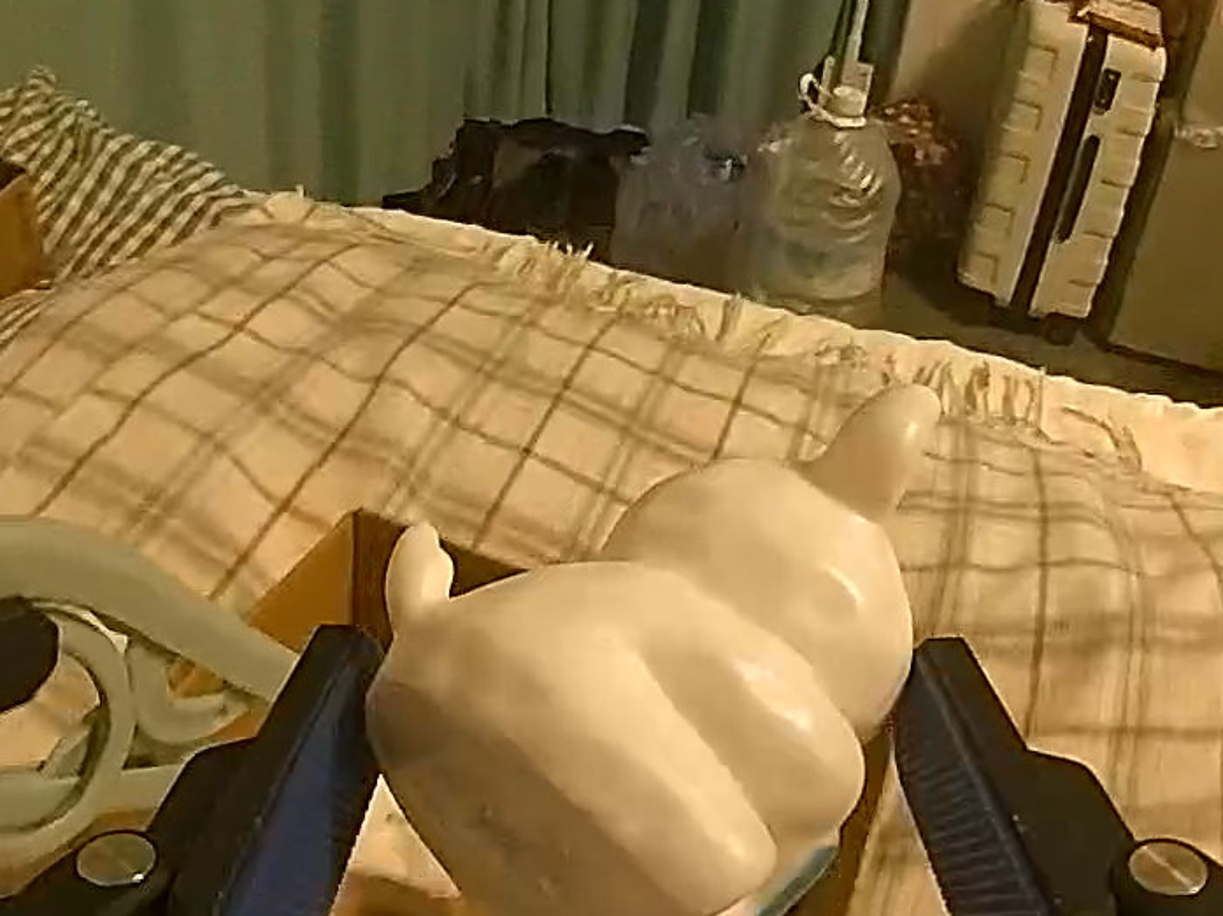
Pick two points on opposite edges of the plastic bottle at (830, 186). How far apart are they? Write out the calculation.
Physical span ≈ 25.8 cm
Edge pixels: (751, 171), (897, 200)
Span in pixels = sqrt((897 - 751)^2 + (200 - 171)^2) = 149 px
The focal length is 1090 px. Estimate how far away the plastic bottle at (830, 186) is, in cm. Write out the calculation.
Depth = focal length * physical span / span in pixels = 1090 * 25.8 / 149 = 188.7 cm
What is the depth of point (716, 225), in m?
2.013
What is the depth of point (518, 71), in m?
2.474
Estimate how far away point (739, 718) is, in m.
0.091
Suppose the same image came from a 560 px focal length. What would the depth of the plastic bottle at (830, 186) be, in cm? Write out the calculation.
Depth = focal length * physical span / span in pixels = 560 * 25.8 / 149 = 97.0 cm
